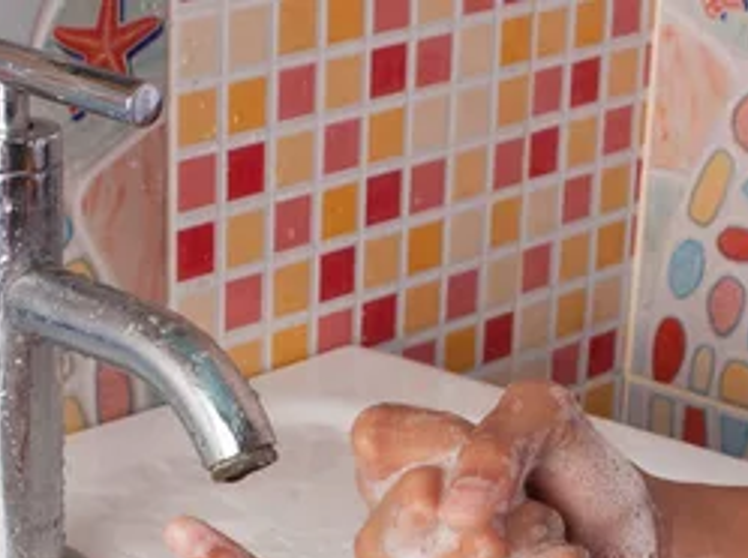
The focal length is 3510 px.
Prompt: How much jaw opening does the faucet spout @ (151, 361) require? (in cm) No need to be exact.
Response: About 2 cm.

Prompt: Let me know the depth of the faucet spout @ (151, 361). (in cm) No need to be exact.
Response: About 106 cm.

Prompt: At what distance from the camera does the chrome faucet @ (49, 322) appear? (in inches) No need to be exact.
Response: About 43 in.

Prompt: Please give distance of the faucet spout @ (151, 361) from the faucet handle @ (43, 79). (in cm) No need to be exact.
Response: About 9 cm.

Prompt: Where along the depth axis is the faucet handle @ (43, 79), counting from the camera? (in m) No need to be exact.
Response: About 1.04 m.

